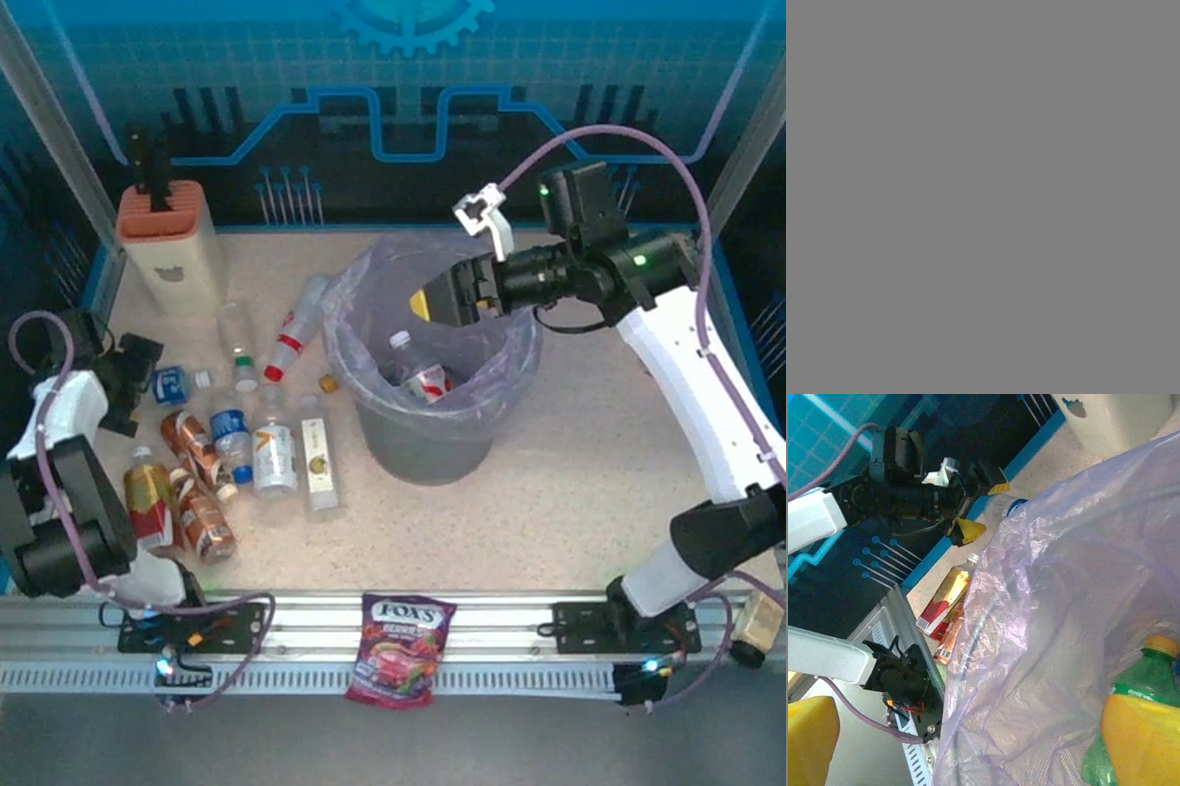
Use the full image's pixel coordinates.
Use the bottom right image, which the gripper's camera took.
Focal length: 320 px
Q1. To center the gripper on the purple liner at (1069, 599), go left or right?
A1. right

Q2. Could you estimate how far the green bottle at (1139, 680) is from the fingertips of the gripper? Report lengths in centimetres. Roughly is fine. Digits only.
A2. 27

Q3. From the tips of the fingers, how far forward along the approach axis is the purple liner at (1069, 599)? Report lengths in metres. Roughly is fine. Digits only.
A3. 0.14

